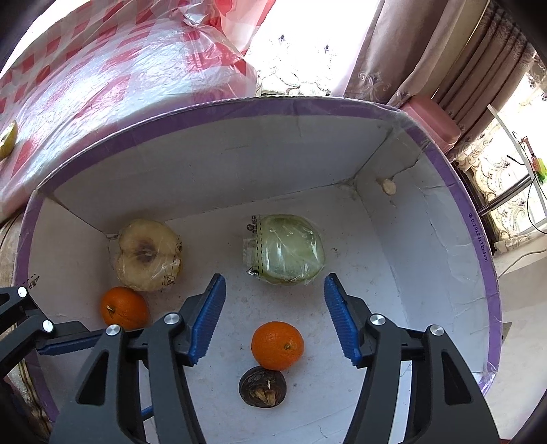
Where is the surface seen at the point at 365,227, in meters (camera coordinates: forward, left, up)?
(0.217, -0.100, -0.001)

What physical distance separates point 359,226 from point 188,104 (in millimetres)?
199

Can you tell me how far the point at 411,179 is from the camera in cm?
15.7

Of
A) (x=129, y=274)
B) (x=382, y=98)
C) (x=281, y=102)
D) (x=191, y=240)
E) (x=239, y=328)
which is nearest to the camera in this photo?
(x=281, y=102)

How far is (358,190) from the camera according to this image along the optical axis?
227 mm

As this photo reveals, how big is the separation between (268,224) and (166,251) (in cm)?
8.6

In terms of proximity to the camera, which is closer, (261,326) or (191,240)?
(261,326)

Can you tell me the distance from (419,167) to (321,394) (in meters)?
0.224

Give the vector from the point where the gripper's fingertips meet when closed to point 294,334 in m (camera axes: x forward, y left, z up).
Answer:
(0.017, -0.014, -0.047)

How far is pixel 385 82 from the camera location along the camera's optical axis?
2.158 feet

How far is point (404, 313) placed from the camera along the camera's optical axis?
0.605 ft

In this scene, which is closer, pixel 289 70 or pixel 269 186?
pixel 269 186

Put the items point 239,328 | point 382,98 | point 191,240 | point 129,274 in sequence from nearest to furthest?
point 129,274 < point 239,328 < point 191,240 < point 382,98

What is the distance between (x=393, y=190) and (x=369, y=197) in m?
0.036

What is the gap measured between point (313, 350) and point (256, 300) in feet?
0.232

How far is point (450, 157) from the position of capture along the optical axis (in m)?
0.894

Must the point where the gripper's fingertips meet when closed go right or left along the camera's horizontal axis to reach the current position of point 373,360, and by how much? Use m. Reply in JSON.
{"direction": "right", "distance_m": 0.031}

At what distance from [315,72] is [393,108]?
3.073ft

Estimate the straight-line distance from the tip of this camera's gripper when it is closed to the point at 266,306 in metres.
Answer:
0.059

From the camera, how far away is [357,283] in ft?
0.634

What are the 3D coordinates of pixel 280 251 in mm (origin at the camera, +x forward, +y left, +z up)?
(154, -4, -19)

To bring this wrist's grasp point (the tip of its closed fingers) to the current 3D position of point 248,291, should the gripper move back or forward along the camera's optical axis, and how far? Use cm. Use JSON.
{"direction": "forward", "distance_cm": 5.0}

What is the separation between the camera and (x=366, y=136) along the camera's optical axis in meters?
0.157

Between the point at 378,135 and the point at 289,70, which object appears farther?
the point at 289,70

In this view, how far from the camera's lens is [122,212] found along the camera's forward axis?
0.499 ft

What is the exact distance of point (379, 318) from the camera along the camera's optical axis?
70 millimetres

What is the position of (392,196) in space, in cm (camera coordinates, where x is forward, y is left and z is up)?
(18.6, -11.8, 3.0)
